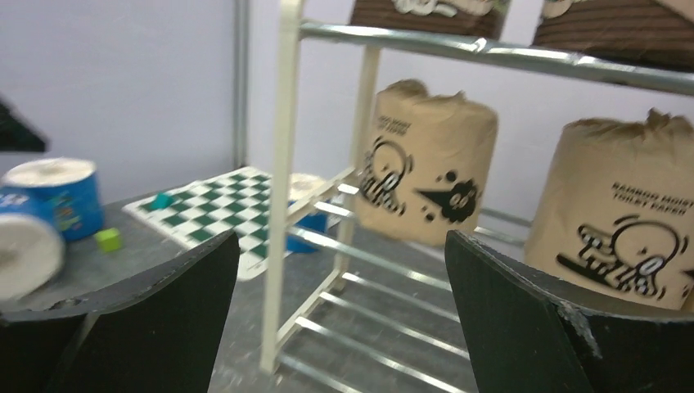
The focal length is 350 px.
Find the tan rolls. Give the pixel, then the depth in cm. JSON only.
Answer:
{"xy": [425, 164], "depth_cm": 26.8}

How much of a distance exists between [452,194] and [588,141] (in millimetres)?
99

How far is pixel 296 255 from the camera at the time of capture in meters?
0.603

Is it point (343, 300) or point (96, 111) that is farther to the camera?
point (96, 111)

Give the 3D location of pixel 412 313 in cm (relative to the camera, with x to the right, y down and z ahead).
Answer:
(9.6, 16.7, 51.0)

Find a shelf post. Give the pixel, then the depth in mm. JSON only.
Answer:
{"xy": [282, 164], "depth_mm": 286}

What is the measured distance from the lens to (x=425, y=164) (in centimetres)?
26.8

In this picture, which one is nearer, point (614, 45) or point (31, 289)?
point (614, 45)

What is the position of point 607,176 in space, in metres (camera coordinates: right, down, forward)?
(0.172, -0.014, 0.230)

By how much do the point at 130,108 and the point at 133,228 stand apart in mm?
270

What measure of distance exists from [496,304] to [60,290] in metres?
0.560

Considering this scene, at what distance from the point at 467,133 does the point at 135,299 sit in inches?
9.38

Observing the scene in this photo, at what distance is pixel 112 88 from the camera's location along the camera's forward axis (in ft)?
2.225

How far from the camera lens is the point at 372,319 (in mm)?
488

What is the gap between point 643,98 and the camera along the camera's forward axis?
0.454 meters

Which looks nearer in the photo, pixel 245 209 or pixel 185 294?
pixel 185 294

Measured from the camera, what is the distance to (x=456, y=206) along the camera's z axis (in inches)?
11.22

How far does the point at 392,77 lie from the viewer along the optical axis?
0.653 m

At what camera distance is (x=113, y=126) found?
70.4 centimetres
